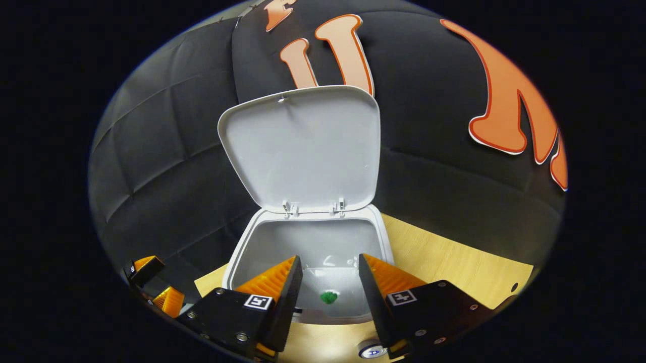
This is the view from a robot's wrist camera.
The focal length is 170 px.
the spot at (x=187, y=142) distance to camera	61.2 centimetres
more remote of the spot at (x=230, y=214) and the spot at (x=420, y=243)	the spot at (x=230, y=214)
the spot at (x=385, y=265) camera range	11.4 centimetres
